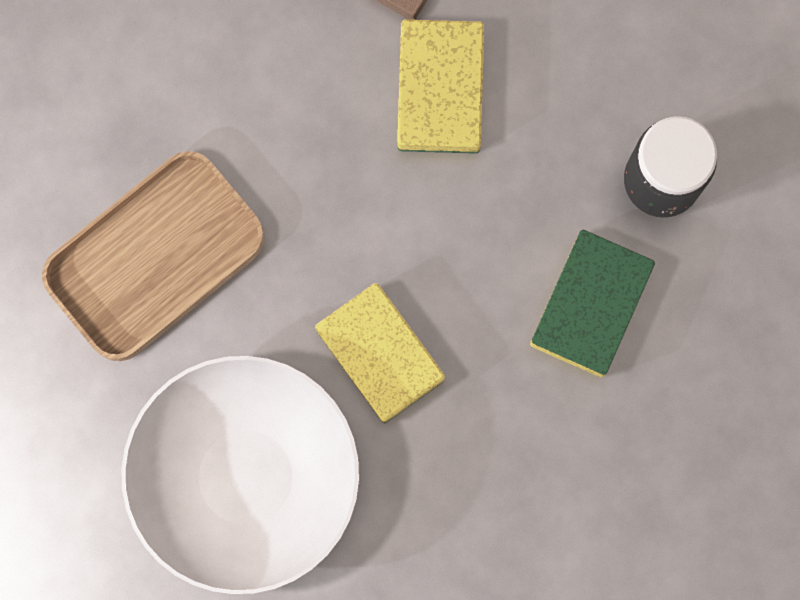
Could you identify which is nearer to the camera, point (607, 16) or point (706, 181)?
point (706, 181)

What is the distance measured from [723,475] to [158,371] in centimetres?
46.6

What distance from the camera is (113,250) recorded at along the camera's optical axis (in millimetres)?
1679

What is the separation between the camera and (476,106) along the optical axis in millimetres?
1667

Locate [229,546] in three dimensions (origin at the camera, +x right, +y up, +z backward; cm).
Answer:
(-13.7, -19.8, -163.9)

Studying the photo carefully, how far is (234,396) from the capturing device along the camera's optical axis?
5.413ft

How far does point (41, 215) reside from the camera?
5.533 feet

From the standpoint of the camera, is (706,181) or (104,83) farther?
(104,83)

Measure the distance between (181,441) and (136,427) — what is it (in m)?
0.054

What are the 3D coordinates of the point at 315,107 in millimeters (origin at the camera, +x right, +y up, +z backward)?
(-70, 160, -1697)

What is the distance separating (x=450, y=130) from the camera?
1.664 m

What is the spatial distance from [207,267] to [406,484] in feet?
0.790

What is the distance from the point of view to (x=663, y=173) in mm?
1578

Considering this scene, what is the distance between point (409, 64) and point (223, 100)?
0.159 meters

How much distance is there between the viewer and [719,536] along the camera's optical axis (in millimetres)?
1647

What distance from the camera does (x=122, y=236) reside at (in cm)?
168.0
